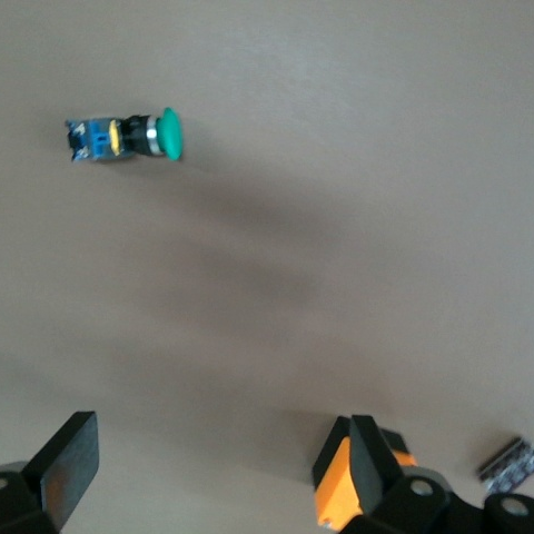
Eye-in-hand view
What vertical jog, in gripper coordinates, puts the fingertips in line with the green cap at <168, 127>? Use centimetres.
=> Move the gripper 14.3 cm up.
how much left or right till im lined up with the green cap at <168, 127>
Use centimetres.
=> Maybe 5.1 cm left.
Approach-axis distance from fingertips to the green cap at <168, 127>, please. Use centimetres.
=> Something like 16.2 cm.
